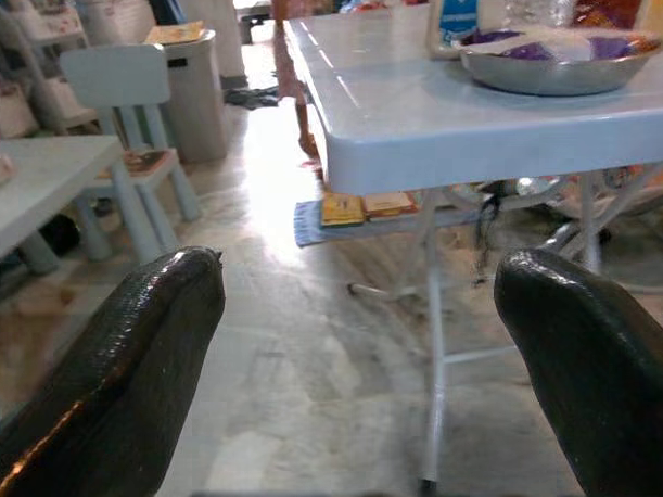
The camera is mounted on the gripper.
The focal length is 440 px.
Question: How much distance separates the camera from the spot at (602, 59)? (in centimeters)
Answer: Close to 33.7 cm.

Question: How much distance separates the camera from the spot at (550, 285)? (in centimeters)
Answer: Close to 8.3 cm.

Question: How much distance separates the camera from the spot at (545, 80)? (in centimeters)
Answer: Close to 35.3 cm.

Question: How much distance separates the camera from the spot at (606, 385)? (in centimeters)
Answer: Close to 6.7 cm.

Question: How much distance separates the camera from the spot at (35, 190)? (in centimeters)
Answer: Close to 97.3 cm.

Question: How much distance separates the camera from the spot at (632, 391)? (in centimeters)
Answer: Close to 6.3 cm.

